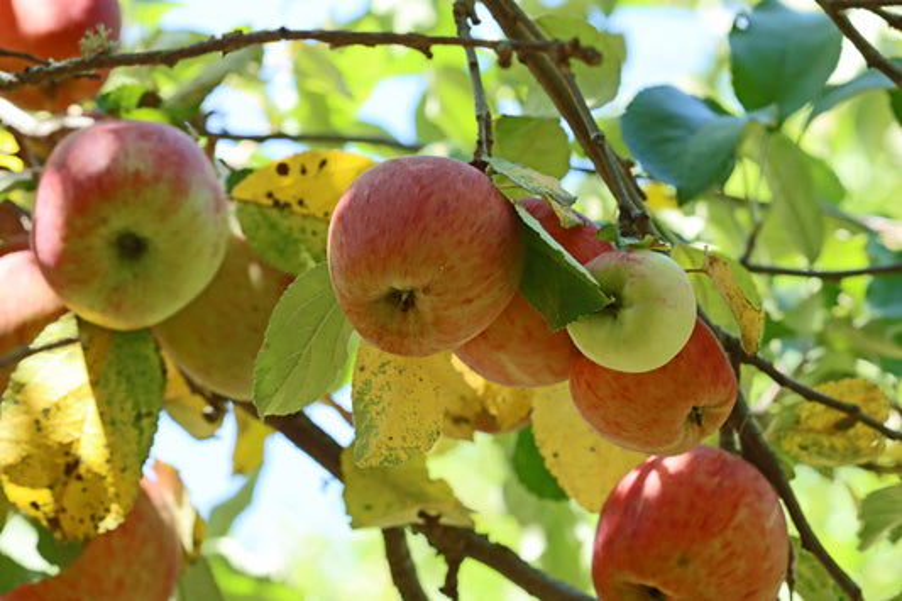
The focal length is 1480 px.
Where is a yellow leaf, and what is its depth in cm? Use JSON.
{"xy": [303, 181], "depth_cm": 58.0}
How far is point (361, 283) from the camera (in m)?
0.45
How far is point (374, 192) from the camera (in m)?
0.45
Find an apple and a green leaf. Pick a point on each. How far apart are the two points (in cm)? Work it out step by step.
Apple: at (129, 222), depth ≈ 53.9 cm
Green leaf: at (302, 346), depth ≈ 49.4 cm
Difference across the image ≈ 8.0 cm
Depth difference = 53.9 - 49.4 = 4.5 cm
Distance = sqrt(difference across the image^2 + depth difference^2) = sqrt(8.0^2 + 4.5^2) = 9.2 cm
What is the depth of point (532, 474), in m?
0.68
